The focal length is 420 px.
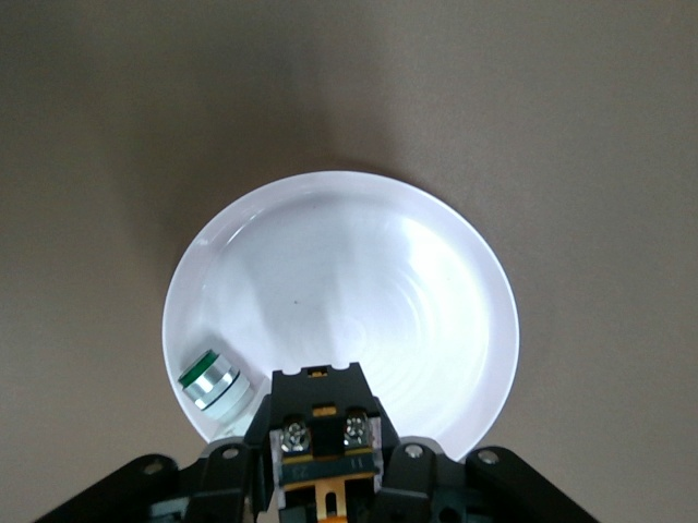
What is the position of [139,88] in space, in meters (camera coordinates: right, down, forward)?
(-0.105, -0.086, 0.207)

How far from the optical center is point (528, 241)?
22.2cm

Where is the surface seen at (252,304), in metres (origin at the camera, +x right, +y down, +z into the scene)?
(-0.054, 0.022, 0.230)

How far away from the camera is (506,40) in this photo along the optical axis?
0.20 metres

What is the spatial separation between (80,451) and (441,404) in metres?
0.22

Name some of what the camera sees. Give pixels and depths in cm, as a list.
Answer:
- switch [324, 430]: 11.8 cm

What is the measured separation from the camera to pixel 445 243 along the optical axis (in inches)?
8.50

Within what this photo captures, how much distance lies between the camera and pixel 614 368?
239mm

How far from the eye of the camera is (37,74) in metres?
0.21

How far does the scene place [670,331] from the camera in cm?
23.3

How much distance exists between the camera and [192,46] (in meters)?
0.20

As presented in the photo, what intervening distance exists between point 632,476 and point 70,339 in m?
0.35

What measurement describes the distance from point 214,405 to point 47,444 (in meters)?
0.13

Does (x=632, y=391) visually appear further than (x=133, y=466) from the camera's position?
Yes

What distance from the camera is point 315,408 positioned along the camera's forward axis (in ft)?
0.41

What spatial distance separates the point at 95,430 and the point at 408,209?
0.757ft

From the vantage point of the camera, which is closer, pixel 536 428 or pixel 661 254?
pixel 661 254
